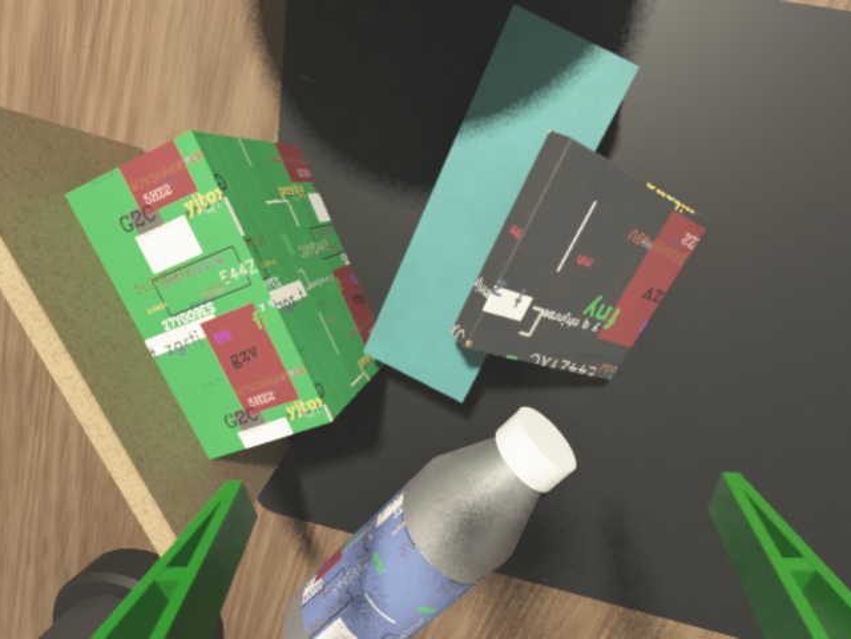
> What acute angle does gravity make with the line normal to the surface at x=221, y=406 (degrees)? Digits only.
0
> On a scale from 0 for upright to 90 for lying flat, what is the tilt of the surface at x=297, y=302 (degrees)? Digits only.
0
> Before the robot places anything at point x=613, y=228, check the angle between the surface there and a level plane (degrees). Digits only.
36
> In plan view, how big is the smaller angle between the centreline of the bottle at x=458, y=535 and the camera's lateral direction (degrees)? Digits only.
50
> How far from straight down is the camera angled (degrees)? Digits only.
21
